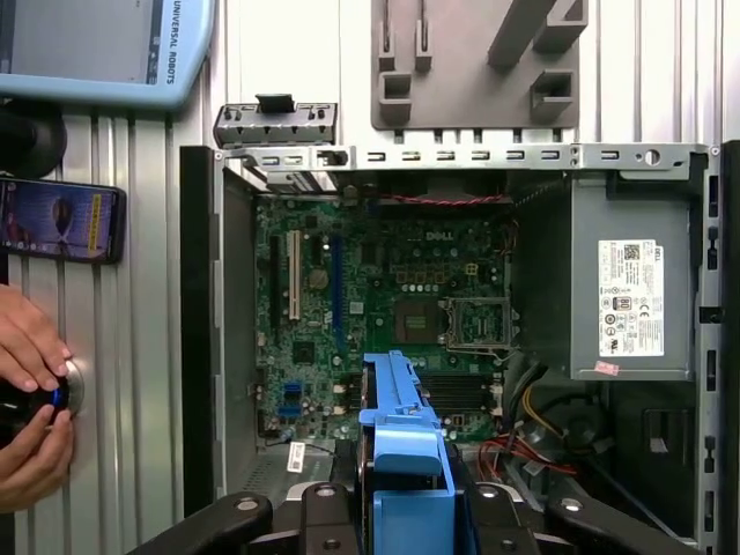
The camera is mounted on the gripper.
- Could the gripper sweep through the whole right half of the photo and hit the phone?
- no
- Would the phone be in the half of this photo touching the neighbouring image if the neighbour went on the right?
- no
